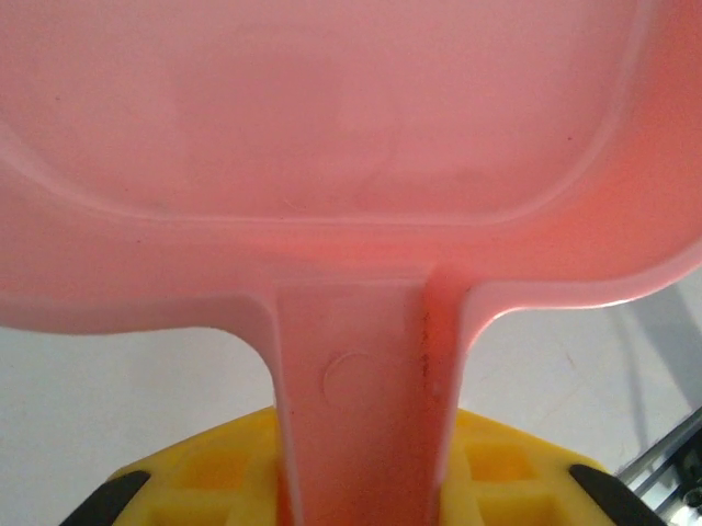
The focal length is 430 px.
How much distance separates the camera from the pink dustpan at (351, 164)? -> Approx. 84 millimeters
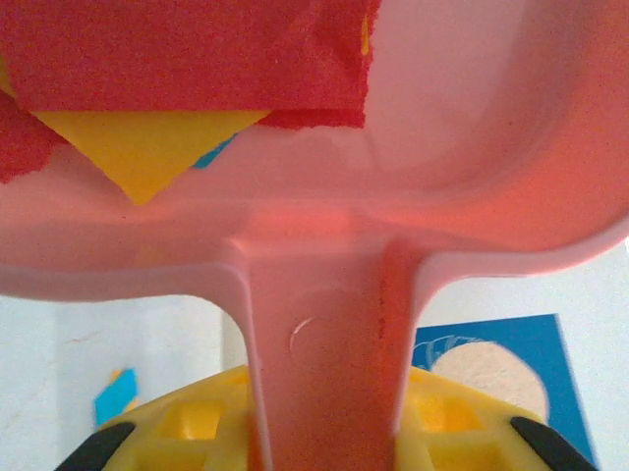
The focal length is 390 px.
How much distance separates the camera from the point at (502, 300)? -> Approx. 824 millimeters
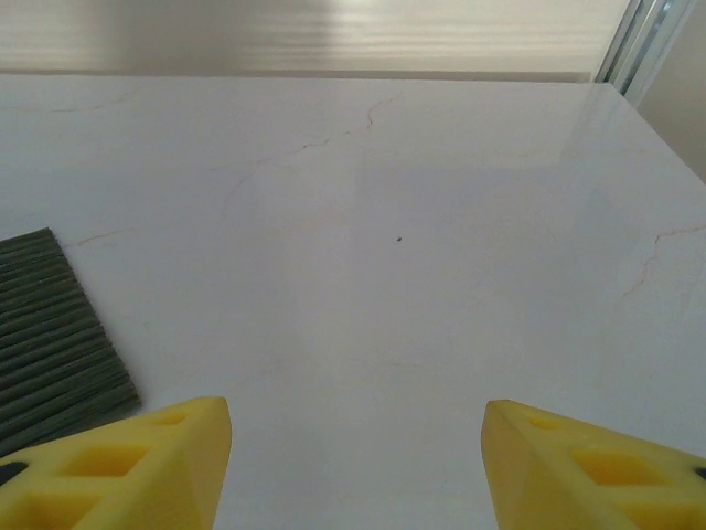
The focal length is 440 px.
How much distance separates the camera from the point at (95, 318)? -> Approx. 214 millimeters
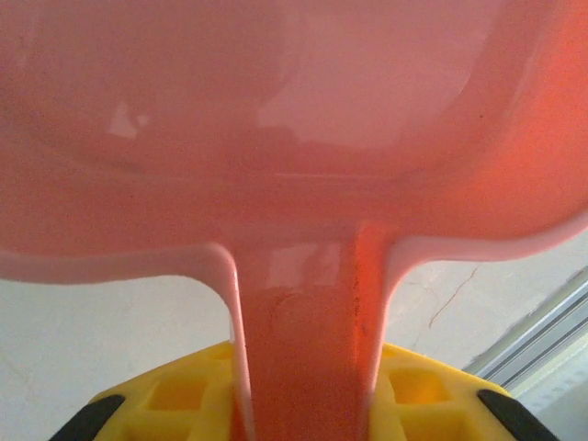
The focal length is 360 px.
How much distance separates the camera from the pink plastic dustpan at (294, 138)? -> Approx. 89 millimeters
